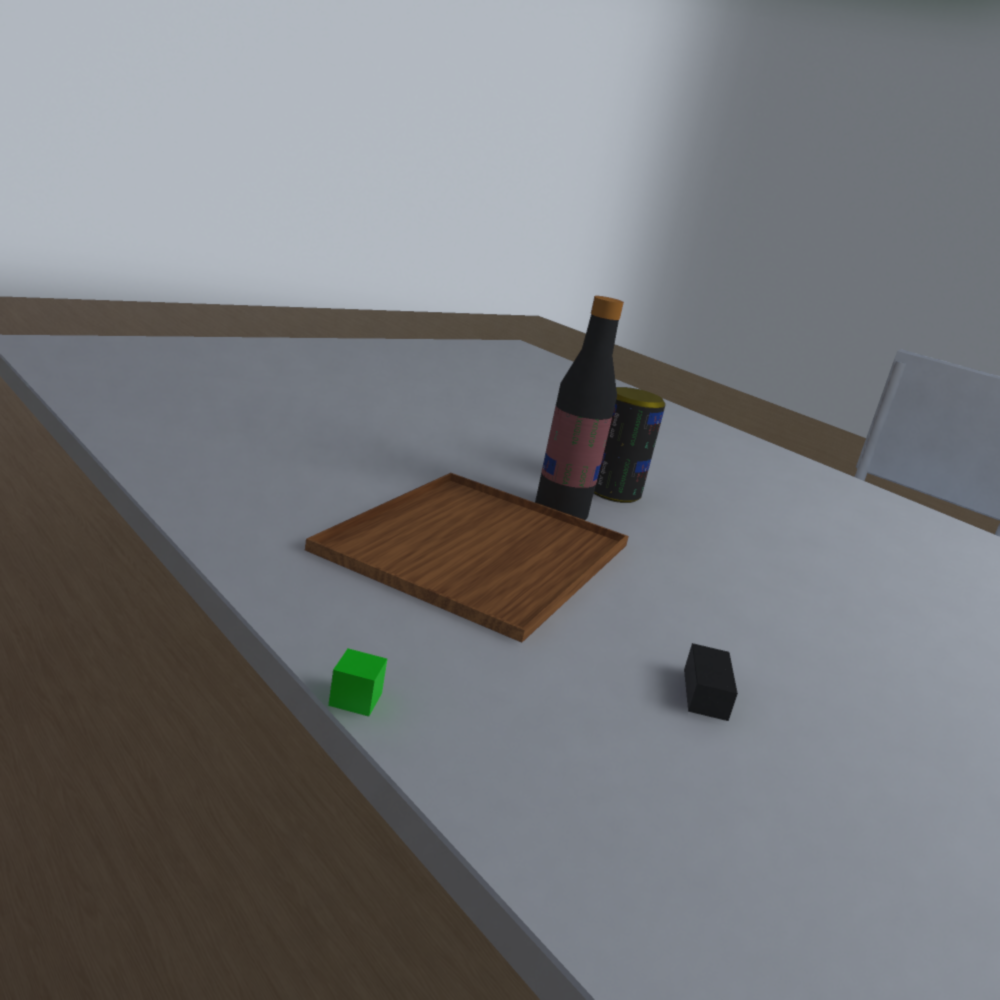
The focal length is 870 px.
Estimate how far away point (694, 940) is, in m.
0.437
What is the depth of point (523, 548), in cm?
83.1
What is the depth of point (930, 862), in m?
0.524
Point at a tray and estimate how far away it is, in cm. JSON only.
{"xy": [473, 552], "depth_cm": 80.2}
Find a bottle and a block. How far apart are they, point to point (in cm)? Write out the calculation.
Bottle: pixel (582, 417), depth ≈ 87.9 cm
Block: pixel (710, 682), depth ≈ 62.2 cm
Difference in the image plane ≈ 22.4 cm
Depth difference = 87.9 - 62.2 = 25.7 cm
Straight-line distance = √(difference in the image plane² + depth difference²) = √(22.4² + 25.7²) = 34.1 cm
